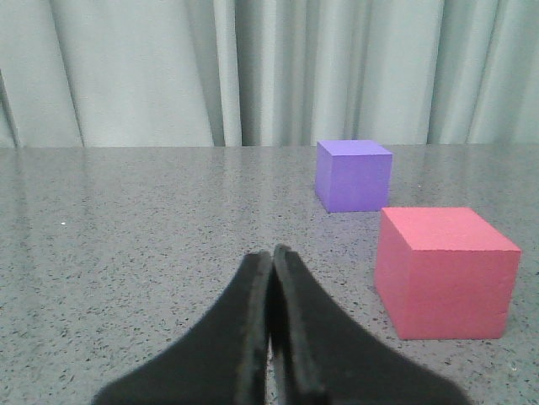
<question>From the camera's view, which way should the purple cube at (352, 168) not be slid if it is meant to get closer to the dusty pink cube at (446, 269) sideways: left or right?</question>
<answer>left</answer>
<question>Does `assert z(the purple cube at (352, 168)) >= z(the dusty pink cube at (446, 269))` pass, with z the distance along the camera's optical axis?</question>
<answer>yes</answer>
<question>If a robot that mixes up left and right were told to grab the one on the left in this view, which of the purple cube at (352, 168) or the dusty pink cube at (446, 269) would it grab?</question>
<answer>the dusty pink cube</answer>
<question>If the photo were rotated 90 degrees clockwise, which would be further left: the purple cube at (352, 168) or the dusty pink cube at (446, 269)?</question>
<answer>the dusty pink cube</answer>
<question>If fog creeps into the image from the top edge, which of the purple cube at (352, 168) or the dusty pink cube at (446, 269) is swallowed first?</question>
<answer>the purple cube</answer>
